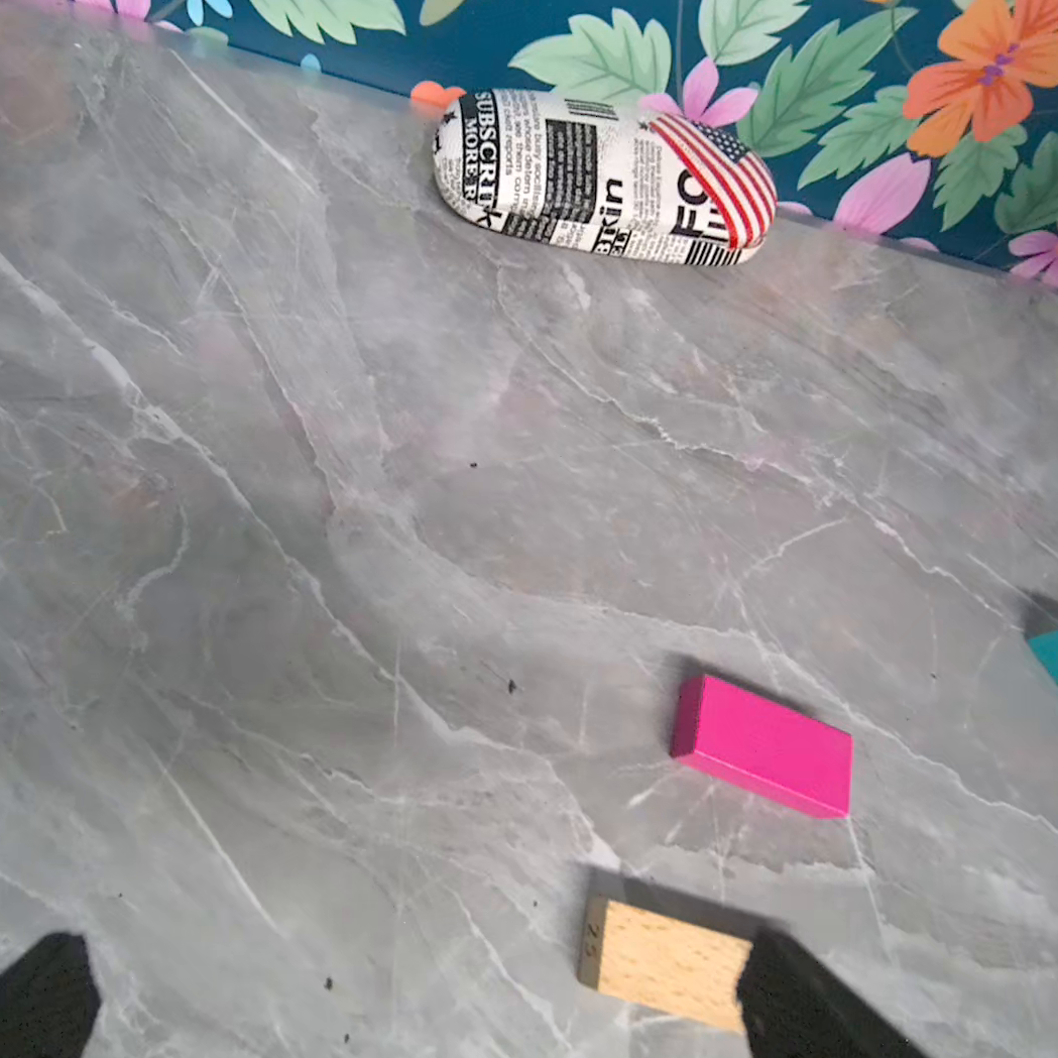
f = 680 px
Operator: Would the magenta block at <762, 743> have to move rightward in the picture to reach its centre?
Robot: no
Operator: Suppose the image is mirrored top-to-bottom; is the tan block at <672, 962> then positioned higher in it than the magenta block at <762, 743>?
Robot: yes
